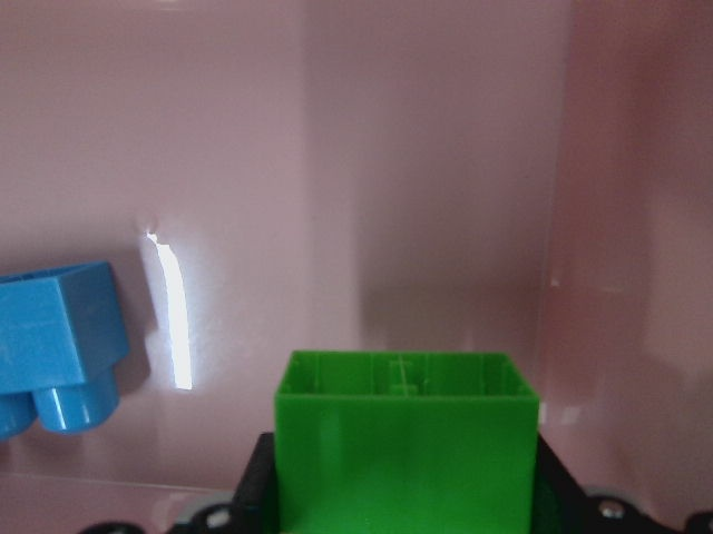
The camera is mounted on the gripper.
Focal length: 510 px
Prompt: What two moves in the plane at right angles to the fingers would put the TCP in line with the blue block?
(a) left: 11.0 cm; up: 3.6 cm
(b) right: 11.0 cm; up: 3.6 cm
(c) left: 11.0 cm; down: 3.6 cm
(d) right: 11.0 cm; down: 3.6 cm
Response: a

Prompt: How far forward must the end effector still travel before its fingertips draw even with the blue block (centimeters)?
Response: 1.4 cm

